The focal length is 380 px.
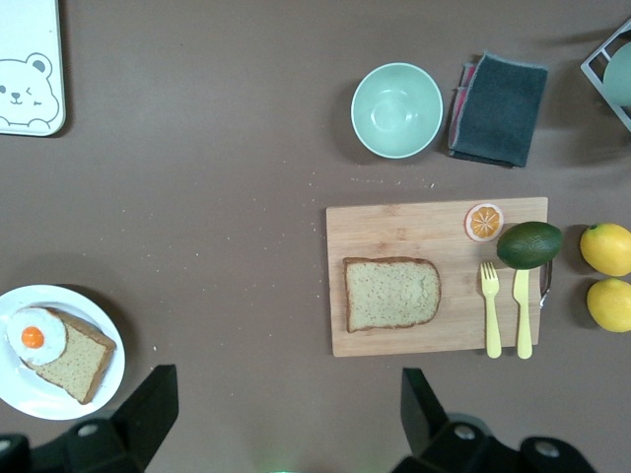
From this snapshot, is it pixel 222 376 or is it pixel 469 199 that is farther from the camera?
pixel 222 376

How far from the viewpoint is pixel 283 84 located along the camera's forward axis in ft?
1.758

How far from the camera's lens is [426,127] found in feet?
1.680

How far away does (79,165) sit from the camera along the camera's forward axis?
0.554 m

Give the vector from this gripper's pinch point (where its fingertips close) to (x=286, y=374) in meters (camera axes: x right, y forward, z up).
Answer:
(-0.041, 0.459, -0.164)

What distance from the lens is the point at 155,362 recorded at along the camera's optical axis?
0.617m

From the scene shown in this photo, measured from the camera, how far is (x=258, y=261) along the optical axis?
0.585 metres

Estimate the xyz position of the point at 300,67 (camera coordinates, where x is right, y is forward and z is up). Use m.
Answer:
(-0.025, 0.532, 0.239)

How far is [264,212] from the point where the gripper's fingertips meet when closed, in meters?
0.424

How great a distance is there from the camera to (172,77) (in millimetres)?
533

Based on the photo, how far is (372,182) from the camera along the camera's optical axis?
1.849ft

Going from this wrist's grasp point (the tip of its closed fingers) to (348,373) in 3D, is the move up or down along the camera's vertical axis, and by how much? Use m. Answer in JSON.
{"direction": "down", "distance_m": 0.163}

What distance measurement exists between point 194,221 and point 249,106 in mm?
186

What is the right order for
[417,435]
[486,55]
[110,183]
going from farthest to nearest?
[110,183]
[486,55]
[417,435]

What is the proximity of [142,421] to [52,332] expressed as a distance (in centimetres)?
55.8

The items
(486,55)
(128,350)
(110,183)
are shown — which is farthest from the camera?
(128,350)

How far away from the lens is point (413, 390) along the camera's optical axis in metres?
0.128

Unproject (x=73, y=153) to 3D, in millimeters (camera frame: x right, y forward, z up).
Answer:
(-356, 551, 124)

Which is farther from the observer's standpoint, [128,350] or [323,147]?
[128,350]

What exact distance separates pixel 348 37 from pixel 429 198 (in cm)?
25.5

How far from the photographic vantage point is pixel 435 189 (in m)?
0.566

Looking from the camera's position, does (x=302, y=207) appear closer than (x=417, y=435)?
No

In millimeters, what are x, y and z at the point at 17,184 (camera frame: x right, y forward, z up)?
(-445, 559, 79)

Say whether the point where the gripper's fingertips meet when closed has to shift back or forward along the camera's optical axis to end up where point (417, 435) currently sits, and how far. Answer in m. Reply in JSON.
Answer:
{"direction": "back", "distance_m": 0.041}

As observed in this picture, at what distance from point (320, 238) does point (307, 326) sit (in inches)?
5.66

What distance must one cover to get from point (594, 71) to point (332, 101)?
1.216ft

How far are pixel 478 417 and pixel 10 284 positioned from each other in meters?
0.787
